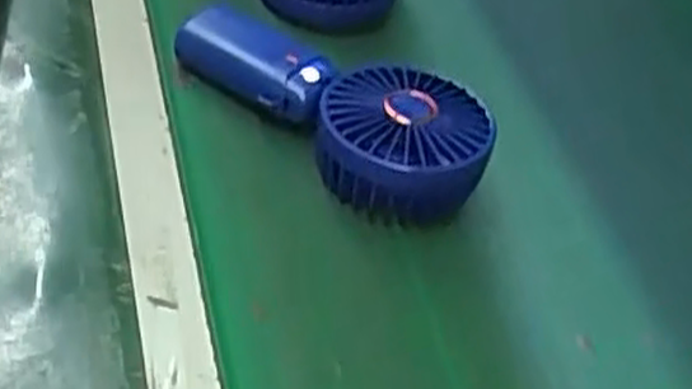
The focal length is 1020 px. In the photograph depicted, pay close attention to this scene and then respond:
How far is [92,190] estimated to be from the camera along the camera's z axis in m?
0.47

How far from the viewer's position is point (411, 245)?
515mm

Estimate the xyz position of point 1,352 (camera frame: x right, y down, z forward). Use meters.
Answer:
(-0.141, 0.065, 0.399)

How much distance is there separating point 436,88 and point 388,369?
0.520ft

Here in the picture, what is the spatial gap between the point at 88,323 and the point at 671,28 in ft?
2.06

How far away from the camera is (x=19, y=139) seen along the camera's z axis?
0.49 meters

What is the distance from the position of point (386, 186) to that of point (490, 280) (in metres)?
0.07

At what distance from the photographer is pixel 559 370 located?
0.47 meters

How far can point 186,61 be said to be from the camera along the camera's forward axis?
576 mm

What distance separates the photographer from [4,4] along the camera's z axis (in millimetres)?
554

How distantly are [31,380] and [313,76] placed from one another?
0.24 meters

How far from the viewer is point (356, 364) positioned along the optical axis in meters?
0.47

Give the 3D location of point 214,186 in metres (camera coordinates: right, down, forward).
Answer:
(-0.069, -0.004, 0.528)

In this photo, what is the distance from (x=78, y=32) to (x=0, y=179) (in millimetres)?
120

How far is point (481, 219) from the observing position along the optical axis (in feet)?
1.73

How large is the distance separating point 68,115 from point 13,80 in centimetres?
3.8

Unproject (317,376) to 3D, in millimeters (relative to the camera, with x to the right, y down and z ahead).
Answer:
(-13, 83, 459)

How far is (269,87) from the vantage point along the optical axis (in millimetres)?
551
